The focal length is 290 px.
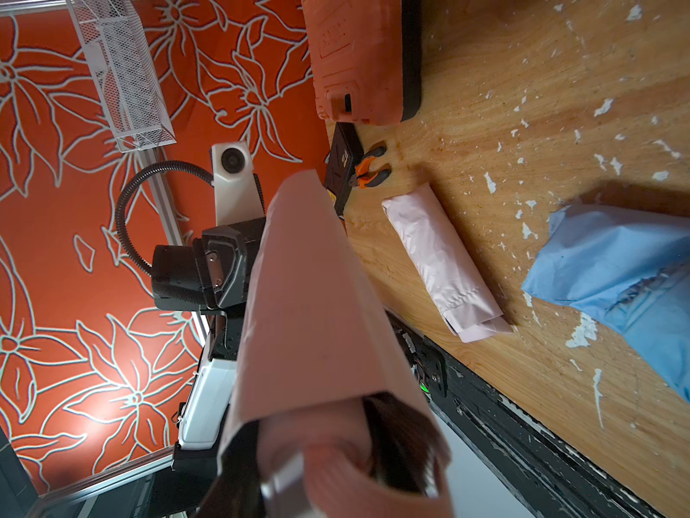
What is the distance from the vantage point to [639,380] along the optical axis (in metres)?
0.23

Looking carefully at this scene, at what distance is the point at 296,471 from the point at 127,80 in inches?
29.85

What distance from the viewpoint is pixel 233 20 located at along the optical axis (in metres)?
0.64

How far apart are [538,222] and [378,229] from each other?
1.080 ft

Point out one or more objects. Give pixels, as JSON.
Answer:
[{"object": "ribbed pink handle", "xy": [337, 484]}]

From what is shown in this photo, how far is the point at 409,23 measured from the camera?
0.31 metres

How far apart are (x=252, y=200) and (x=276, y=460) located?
22.7cm

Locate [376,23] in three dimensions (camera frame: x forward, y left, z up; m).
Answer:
(0.305, -0.031, 0.232)

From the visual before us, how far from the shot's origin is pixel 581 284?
0.21m

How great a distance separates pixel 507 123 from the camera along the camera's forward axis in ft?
0.86

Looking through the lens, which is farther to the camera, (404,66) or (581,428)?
(404,66)

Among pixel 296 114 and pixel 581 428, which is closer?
pixel 581 428

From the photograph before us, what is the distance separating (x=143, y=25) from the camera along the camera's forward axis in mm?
583

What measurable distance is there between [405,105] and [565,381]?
30.2 centimetres

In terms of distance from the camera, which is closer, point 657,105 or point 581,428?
point 657,105

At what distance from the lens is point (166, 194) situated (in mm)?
635

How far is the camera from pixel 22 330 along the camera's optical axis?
597 mm

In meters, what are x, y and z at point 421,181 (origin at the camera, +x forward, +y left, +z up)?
(0.401, -0.100, 0.098)
